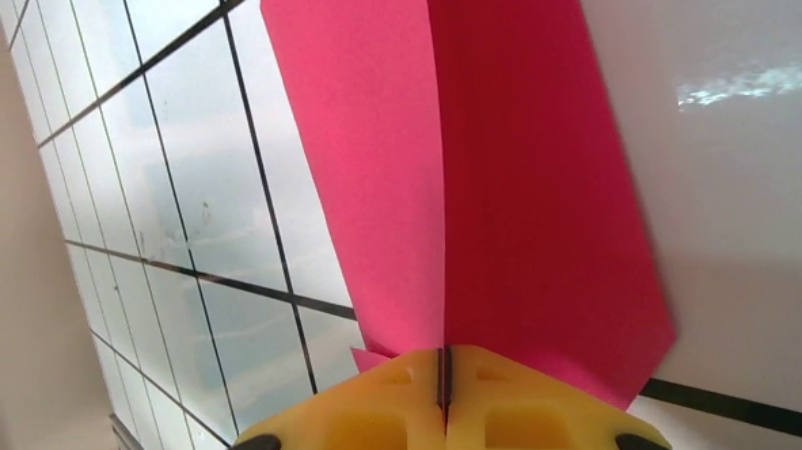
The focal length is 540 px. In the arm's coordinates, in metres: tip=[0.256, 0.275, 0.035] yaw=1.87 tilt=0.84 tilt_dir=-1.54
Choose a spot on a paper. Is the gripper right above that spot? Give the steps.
Paper: at (463, 144)
Where the gripper would land: (525, 330)
Error right in the picture ≈ -0.015 m
Error up in the picture ≈ 0.037 m
Picture right, in the arm's axes = (cos(yaw), sin(yaw)) = (cos(1.87), sin(1.87)) = (-0.295, 0.956)
Picture up, in the arm's axes = (-sin(yaw), cos(yaw)) = (-0.956, -0.295)
Move = error right * picture right + error up * picture up = -0.015 * (-0.295, 0.956) + 0.037 * (-0.956, -0.295) = (-0.031, -0.025) m
Target = tip + move = (0.256, 0.275) + (-0.031, -0.025) = (0.225, 0.250) m
Length of the move = sqrt((-0.031)^2 + (-0.025)^2) = 0.040 m
Lined up (within 0.02 m)? 0.040 >= 0.02, so no
